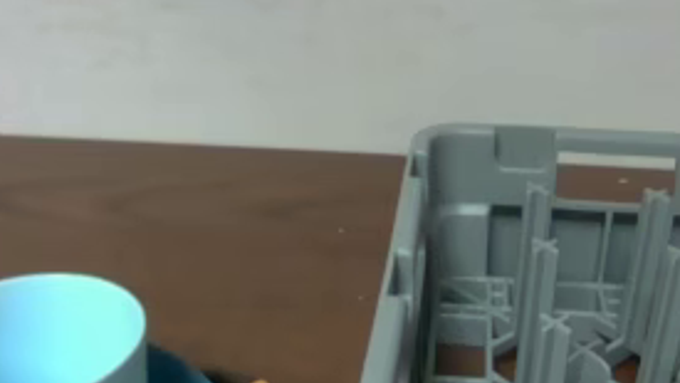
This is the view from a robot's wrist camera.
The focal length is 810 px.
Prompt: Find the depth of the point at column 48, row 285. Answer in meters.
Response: 0.295 meters

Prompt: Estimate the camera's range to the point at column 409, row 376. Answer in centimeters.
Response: 25.5 centimeters

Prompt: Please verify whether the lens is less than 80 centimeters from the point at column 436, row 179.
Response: Yes

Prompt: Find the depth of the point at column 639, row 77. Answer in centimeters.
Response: 56.4 centimeters

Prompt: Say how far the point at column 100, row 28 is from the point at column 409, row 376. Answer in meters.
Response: 0.450 meters

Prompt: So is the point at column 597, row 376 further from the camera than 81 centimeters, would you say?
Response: No

